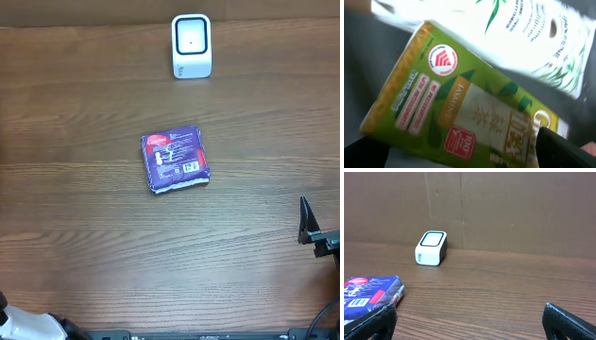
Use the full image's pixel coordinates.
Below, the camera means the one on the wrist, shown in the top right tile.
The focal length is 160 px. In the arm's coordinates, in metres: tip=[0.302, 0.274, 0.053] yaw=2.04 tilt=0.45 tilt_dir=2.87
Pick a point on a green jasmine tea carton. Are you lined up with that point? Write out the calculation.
Green jasmine tea carton: pixel (449, 98)
Where the gripper would land: (459, 136)
Error right in the image ≈ -0.009 m
Error up in the image ≈ 0.026 m
Image right, in the arm's axes = (cos(yaw), sin(yaw)) = (cos(2.04), sin(2.04)) = (-0.452, 0.892)
Image up, in the arm's axes = (-sin(yaw), cos(yaw)) = (-0.892, -0.452)
Move = error right × image right + error up × image up = -0.009 × (-0.452, 0.892) + 0.026 × (-0.892, -0.452) = (-0.019, -0.020) m
Goal = tip + move = (0.302, 0.274) + (-0.019, -0.020) = (0.283, 0.254) m
Distance to move = √((-0.019)² + (-0.020)²) = 0.028 m
Lined up (within 0.02 m)? 0.028 ≥ 0.02, so no
